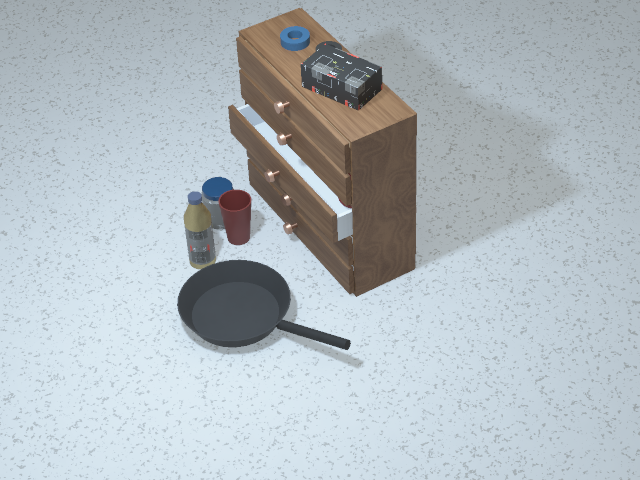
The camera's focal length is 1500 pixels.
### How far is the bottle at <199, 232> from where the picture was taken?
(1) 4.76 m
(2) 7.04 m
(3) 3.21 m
3

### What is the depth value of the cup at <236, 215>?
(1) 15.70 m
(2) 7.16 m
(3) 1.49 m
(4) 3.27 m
4

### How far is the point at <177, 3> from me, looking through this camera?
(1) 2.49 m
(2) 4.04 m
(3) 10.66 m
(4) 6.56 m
2

